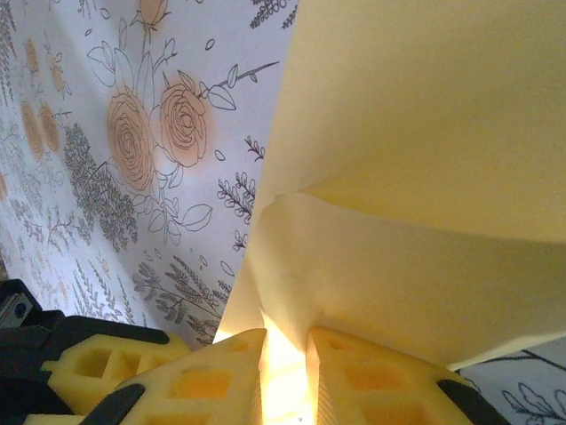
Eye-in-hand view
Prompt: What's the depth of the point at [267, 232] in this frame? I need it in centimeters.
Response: 8.8 cm.

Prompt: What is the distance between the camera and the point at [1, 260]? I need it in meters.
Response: 0.537 m.

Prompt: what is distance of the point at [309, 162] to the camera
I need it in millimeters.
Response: 75 mm.

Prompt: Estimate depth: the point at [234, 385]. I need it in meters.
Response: 0.063 m.

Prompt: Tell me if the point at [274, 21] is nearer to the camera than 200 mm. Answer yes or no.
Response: Yes.

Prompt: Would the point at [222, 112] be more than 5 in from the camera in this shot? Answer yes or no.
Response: No.

